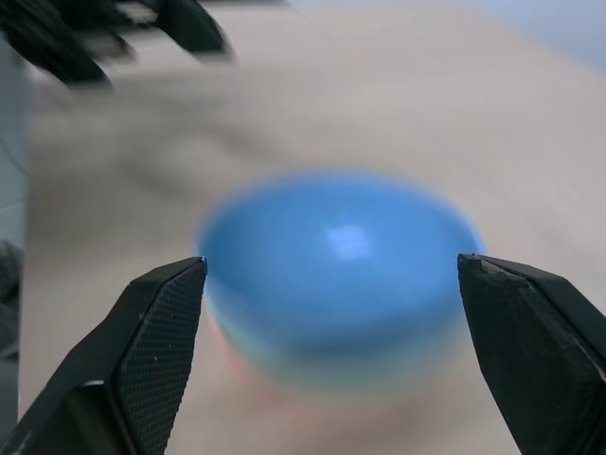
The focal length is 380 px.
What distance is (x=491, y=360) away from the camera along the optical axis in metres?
0.08

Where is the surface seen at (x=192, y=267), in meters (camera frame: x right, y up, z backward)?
(-0.026, -0.010, -0.094)

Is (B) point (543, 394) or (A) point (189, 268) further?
(A) point (189, 268)

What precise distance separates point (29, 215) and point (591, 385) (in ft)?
1.09

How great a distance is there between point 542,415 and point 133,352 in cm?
7.1

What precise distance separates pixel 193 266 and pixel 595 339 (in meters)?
0.08

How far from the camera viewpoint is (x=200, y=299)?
0.323 ft

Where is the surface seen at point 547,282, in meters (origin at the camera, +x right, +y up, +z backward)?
(0.049, -0.011, -0.072)

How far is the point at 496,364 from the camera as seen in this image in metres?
0.08

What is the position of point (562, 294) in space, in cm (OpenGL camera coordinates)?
(4.9, -1.3, -6.9)

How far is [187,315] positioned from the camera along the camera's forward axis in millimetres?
86

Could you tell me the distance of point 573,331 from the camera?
0.201 feet

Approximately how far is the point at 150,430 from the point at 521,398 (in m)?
0.07

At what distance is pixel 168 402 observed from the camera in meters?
0.07

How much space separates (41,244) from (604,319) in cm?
30.6

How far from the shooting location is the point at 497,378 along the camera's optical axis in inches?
3.11

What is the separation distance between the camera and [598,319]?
0.06 m

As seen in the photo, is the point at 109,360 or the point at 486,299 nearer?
the point at 109,360

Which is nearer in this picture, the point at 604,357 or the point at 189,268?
the point at 604,357

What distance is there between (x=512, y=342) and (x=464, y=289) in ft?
0.09

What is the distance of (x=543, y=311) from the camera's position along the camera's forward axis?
0.216 ft
